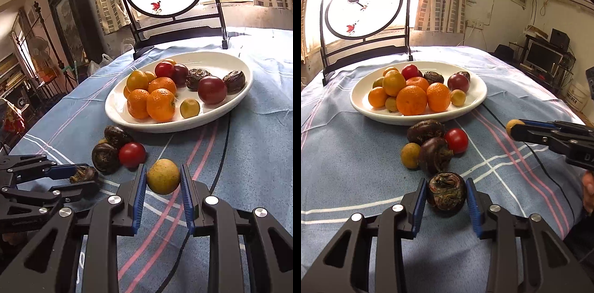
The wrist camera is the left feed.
the yellow fruit at [163, 176] aperture needed: 2.5 centimetres
